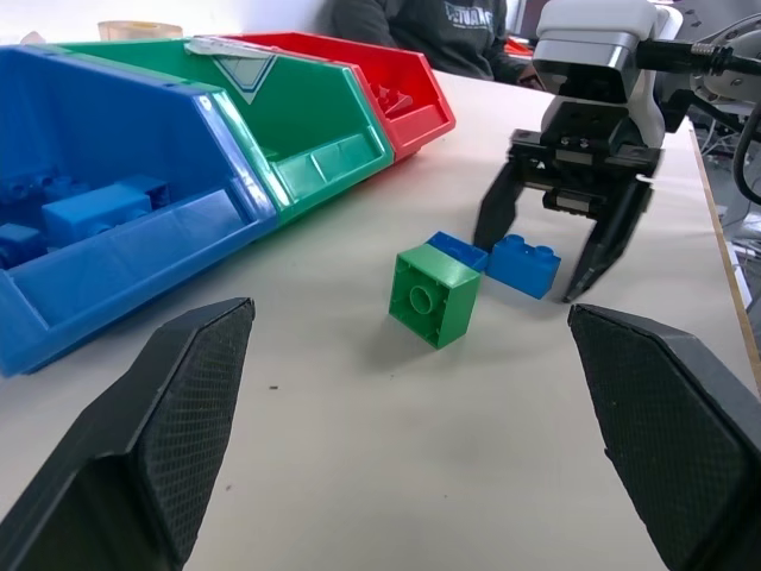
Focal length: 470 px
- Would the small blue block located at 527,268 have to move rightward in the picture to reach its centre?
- no
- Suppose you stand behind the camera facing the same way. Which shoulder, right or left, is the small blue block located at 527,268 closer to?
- right
